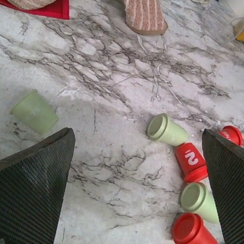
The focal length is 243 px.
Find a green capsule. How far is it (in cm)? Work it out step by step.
Pixel: (36, 112)
Endpoints: (21, 100), (52, 127)
Apparent size = sqrt((52 - 21)**2 + (127 - 100)**2) = 41 px
True size ~ 3.8 cm
Distance = focal length * true size / apparent size = 243 * 3.8 / 41 = 22.5 cm
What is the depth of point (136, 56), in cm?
36.8
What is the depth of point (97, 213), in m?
0.229
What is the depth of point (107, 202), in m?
0.239
